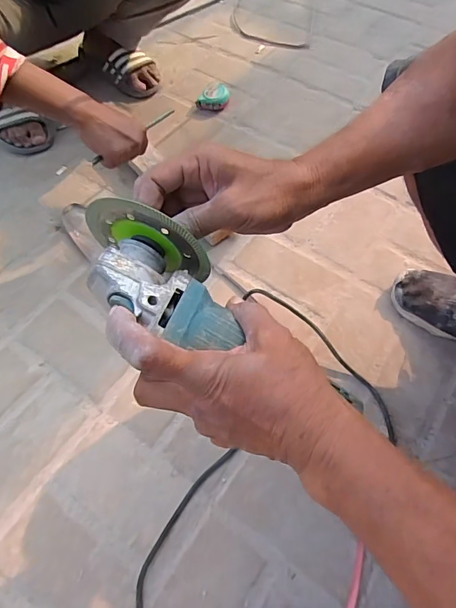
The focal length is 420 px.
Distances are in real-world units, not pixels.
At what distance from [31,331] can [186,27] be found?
3.071ft

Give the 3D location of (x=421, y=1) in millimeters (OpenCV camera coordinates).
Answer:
(591, -924, 1133)

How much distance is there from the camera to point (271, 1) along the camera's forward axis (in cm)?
117.6

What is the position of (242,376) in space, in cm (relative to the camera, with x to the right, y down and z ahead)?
(1.1, 4.5, 27.8)

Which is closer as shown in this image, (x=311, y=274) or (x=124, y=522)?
(x=124, y=522)

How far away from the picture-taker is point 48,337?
0.73m

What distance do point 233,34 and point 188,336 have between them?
1.12m

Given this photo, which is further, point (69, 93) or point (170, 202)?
point (69, 93)

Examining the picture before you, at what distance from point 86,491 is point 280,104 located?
86.9cm

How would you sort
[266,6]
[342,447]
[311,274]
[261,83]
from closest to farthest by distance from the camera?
[342,447], [311,274], [261,83], [266,6]

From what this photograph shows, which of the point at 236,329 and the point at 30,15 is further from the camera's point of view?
the point at 30,15

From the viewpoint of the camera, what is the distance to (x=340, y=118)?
0.93 m

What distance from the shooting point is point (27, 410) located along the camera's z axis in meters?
0.67

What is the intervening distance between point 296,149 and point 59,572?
82.2 cm

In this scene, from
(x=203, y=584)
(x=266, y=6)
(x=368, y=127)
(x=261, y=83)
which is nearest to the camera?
(x=368, y=127)

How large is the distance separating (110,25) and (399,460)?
1.06 m

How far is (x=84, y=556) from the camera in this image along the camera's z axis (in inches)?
23.82

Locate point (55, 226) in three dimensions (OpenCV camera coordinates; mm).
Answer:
(-339, -159, 849)

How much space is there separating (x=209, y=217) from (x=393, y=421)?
48.6 centimetres

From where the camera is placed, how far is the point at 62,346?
0.72 m

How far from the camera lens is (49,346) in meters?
0.73

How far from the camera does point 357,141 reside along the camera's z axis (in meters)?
0.32

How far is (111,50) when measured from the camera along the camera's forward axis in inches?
38.28
